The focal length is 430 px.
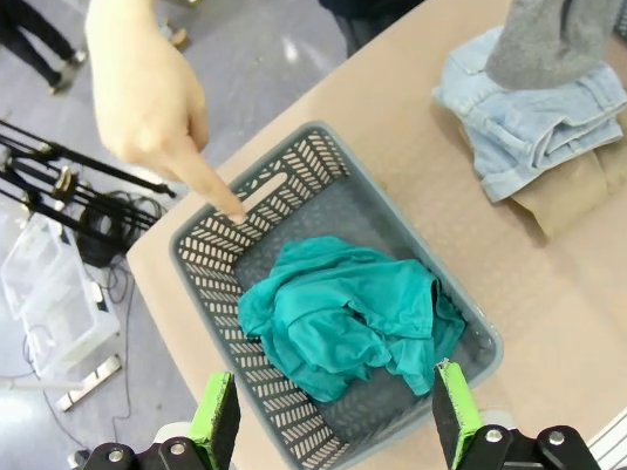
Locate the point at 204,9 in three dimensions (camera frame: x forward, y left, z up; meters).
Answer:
(2.011, 0.589, 1.205)

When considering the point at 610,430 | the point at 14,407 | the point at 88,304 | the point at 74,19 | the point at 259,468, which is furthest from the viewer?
the point at 74,19

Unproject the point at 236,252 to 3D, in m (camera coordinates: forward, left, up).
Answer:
(0.551, 0.101, -0.023)

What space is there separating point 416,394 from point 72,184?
42.87 inches

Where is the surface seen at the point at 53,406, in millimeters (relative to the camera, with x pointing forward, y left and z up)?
(1765, 1329, -884)

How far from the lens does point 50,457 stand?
1706 millimetres

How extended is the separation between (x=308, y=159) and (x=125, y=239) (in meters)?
1.546

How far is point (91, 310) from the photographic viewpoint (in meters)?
1.599

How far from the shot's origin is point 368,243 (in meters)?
0.509

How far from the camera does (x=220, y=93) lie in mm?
1811

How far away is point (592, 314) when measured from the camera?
402 millimetres

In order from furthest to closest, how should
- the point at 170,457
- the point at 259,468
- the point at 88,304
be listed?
1. the point at 88,304
2. the point at 259,468
3. the point at 170,457

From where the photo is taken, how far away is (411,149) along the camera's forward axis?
1.708ft

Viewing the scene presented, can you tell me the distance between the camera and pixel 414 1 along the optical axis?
0.646m

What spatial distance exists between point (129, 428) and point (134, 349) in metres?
0.351

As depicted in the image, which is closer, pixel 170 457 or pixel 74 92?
pixel 170 457

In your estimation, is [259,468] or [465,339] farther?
[259,468]

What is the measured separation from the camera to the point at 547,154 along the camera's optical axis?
39.5cm

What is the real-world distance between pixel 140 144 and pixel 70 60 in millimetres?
2861

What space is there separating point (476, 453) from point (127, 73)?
0.263 metres

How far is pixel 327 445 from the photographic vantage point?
1.408ft

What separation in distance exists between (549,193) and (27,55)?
2828 mm
